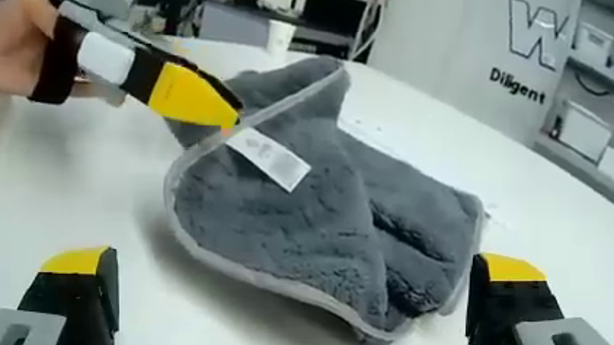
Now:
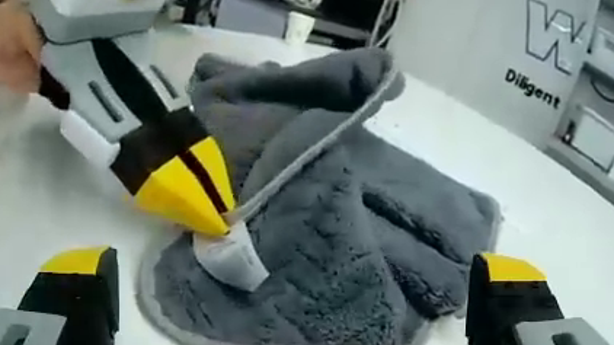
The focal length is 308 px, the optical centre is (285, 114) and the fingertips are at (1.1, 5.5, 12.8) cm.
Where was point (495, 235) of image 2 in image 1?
[479, 232]
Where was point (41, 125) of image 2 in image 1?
[32, 130]
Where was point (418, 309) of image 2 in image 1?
[399, 307]
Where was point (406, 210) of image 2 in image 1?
[385, 211]
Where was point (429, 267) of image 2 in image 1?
[410, 266]
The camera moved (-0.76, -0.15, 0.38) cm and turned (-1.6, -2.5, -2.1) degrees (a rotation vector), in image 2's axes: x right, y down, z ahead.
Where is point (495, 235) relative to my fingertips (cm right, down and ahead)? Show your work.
Same point in image 1: (479, 232)
Lens distortion: too large to triangulate
Depth ≈ 20.3 cm
Right of the camera ≈ 17.9 cm
Down from the camera ≈ 10.2 cm
Offset = (right, down, depth) - fingertips = (17.9, 10.2, 20.3) - (1.1, 5.5, 12.8) = (16.8, 4.7, 7.5) cm
Would closing now pinch that exact spot? no
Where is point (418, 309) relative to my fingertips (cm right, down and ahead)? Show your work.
Same point in image 1: (399, 307)
Lens distortion: too large to triangulate
Depth ≈ 13.6 cm
Right of the camera ≈ 7.4 cm
Down from the camera ≈ 10.9 cm
Offset = (right, down, depth) - fingertips = (7.4, 10.9, 13.6) - (1.1, 5.5, 12.8) = (6.3, 5.4, 0.8) cm
Would closing now pinch that exact spot? no
